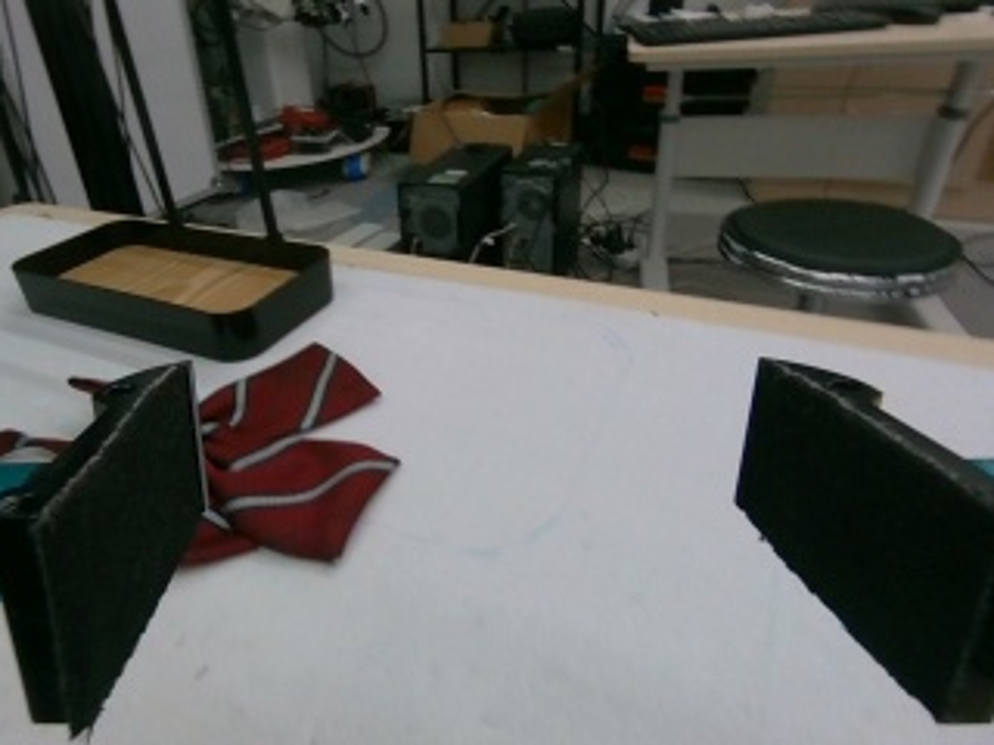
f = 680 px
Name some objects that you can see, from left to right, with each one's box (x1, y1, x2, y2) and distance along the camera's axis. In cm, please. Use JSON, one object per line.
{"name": "black rectangular tray", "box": [12, 220, 332, 360], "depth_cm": 35.8}
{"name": "black computer tower", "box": [398, 143, 513, 264], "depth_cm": 161.1}
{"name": "cardboard box", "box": [410, 74, 587, 165], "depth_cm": 244.0}
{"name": "cardboard box", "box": [441, 22, 500, 50], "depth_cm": 300.5}
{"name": "black computer tower", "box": [500, 146, 581, 276], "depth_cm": 169.9}
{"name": "black round stool", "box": [718, 199, 963, 310], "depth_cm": 96.8}

